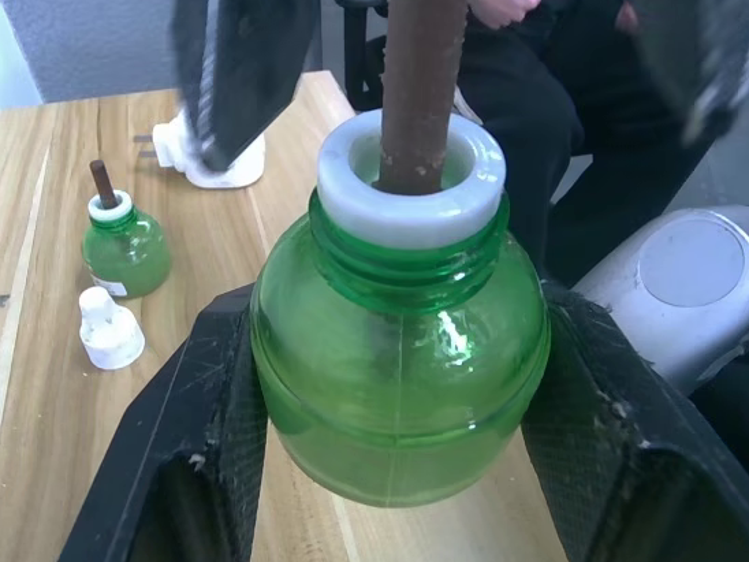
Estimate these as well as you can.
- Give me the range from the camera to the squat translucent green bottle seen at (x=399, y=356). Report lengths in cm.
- About 6.3 cm.
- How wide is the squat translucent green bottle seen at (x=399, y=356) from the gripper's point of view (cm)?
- 4.0 cm
